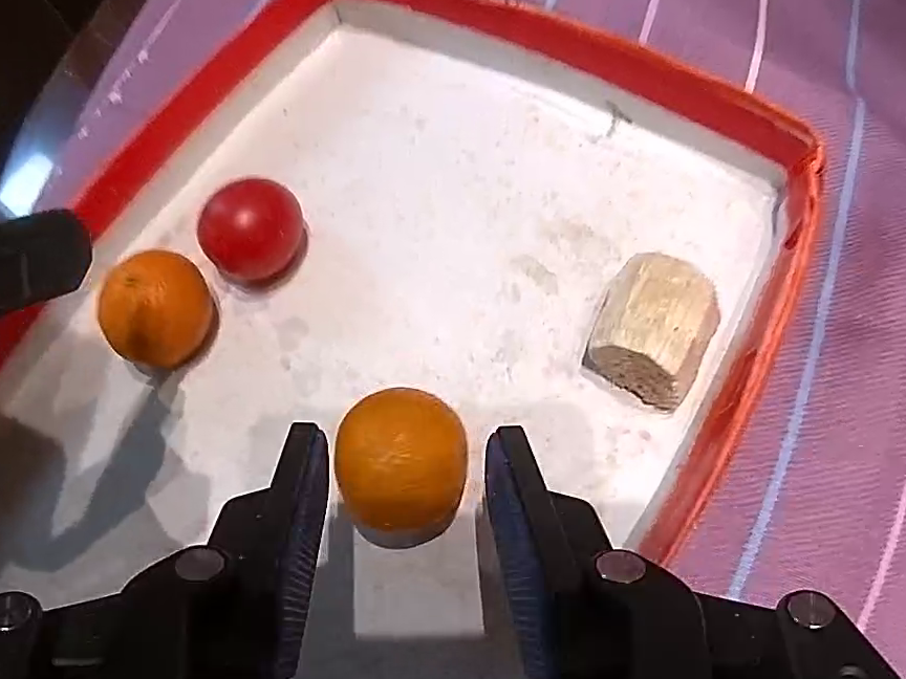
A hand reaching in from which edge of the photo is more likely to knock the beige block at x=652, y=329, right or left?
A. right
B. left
A

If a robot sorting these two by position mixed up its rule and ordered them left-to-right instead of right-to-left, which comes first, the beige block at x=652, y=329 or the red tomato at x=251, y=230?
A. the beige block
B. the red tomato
B

